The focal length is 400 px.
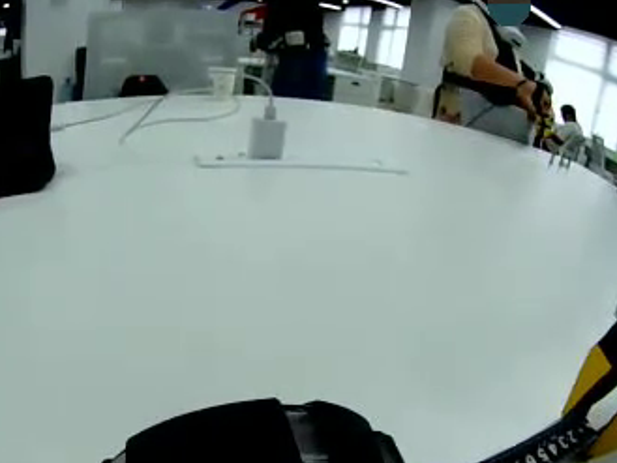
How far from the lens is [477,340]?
0.251 meters

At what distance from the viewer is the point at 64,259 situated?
252mm

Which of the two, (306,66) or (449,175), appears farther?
(306,66)

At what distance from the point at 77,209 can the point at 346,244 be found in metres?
0.248

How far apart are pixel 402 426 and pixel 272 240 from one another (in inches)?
7.32

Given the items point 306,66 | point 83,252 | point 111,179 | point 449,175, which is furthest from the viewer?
point 306,66

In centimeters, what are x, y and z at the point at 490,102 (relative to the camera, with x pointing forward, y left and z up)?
(138.4, -71.0, 52.7)

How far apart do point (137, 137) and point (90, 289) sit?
39.2cm

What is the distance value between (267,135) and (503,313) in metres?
0.343

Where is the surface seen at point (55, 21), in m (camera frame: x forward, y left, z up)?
(3.439, 2.757, 2.606)

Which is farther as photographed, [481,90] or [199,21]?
[481,90]

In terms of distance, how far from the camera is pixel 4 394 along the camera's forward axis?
0.141 metres

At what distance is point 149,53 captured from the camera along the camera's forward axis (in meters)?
0.982

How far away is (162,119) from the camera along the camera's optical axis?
684 mm

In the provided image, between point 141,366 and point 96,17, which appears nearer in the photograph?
point 141,366

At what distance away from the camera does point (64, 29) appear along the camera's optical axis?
3541 mm

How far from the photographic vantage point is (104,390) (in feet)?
0.530

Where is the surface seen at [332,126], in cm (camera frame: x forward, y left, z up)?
(78.4, -5.1, 21.3)

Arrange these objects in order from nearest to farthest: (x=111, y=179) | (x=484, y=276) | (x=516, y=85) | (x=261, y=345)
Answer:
(x=261, y=345)
(x=484, y=276)
(x=111, y=179)
(x=516, y=85)

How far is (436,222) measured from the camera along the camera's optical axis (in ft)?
1.397

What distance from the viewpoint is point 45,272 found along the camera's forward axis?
235mm

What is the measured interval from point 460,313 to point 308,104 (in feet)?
2.754

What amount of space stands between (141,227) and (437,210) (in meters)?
0.327
